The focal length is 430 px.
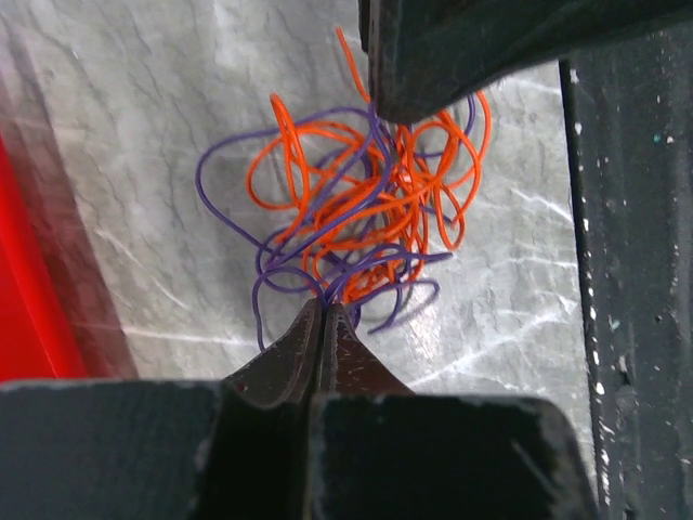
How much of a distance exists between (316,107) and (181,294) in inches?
3.59

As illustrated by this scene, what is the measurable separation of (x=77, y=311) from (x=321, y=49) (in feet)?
0.458

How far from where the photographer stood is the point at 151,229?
0.539 feet

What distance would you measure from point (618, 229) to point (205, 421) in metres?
0.204

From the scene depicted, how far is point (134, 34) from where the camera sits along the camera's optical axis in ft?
0.497

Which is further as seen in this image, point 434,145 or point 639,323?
point 639,323

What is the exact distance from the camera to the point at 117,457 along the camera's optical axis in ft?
0.101

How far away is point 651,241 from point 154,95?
8.57 inches

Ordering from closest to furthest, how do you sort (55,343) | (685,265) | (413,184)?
(55,343), (413,184), (685,265)

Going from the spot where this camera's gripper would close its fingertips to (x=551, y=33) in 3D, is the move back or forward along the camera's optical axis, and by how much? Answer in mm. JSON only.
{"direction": "back", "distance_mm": 71}

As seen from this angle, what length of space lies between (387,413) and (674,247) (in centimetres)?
21.6

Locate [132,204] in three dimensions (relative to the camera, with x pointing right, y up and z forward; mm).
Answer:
(-82, 22, 162)

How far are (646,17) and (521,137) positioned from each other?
109mm

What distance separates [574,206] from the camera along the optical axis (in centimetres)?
18.3

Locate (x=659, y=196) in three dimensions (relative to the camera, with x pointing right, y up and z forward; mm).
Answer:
(139, 29, 185)

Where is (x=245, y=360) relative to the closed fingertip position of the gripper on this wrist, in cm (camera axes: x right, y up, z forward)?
(-3.6, -2.3, 2.9)

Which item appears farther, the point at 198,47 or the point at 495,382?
the point at 495,382

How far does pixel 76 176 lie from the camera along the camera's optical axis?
15.8 cm

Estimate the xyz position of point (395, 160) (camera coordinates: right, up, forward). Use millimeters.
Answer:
(20, 40, 167)

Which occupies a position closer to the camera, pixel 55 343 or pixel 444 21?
pixel 444 21

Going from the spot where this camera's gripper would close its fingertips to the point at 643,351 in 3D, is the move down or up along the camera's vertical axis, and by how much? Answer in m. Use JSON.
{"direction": "down", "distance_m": 0.025}

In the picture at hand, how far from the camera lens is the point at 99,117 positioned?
0.509 ft

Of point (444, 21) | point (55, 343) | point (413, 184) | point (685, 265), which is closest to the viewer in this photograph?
point (444, 21)

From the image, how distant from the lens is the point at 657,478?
0.702 feet

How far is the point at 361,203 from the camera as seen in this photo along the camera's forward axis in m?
0.165

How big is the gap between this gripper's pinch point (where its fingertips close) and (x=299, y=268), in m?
0.030

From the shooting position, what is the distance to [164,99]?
0.156m
